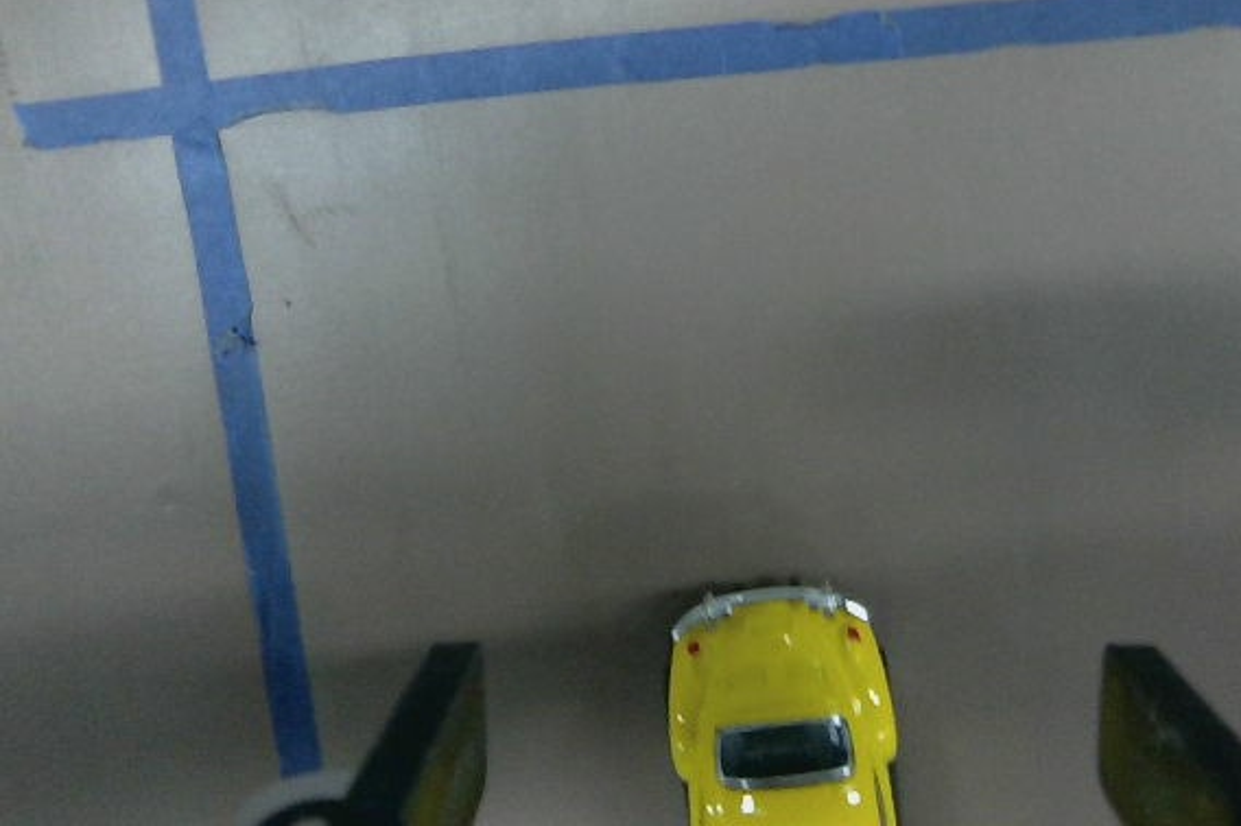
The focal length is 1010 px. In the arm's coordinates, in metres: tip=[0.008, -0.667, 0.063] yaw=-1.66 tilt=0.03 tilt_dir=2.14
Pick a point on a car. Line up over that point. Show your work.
Car: at (783, 728)
Where the gripper would land: (768, 526)
Offset right in the picture: about 0.001 m
Offset up in the picture: about -0.028 m
Picture right, in the arm's axes = (cos(yaw), sin(yaw)) = (cos(-1.66), sin(-1.66)) = (-0.089, -0.996)
Picture up, in the arm's axes = (-sin(yaw), cos(yaw)) = (0.996, -0.089)
Move = offset right * picture right + offset up * picture up = 0.001 * (-0.089, -0.996) + (-0.028) * (0.996, -0.089) = (-0.028, 0.001) m
New position = tip + move = (0.008, -0.667) + (-0.028, 0.001) = (-0.020, -0.666) m
Distance to move = sqrt((-0.028)^2 + 0.001^2) = 0.028 m
Lined up before the move (within 0.02 m)? 0.028 >= 0.02, so no
